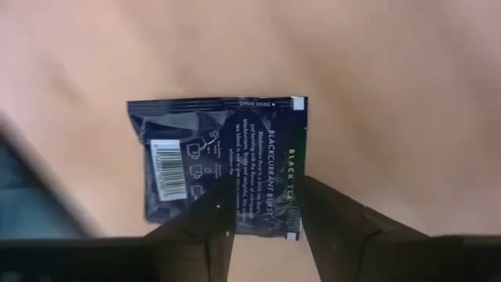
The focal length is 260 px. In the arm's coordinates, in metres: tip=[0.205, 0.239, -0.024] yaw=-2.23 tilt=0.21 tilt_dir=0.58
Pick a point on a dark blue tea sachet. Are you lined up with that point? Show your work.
Dark blue tea sachet: pixel (223, 169)
Where the gripper would land: (272, 185)
Gap right in the image ≈ -0.018 m
Gap up in the image ≈ 0.012 m
Image right, in the arm's axes = (cos(yaw), sin(yaw)) = (cos(-2.23), sin(-2.23)) = (-0.612, -0.790)
Image up, in the arm's axes = (-sin(yaw), cos(yaw)) = (0.790, -0.612)
Move = gap right × image right + gap up × image up = -0.018 × (-0.612, -0.790) + 0.012 × (0.790, -0.612) = (0.020, 0.007) m
New position = tip + move = (0.205, 0.239) + (0.020, 0.007) = (0.225, 0.246) m
Distance to move = √(0.020² + 0.007²) = 0.021 m
Lined up (within 0.02 m)? 0.021 ≥ 0.02, so no
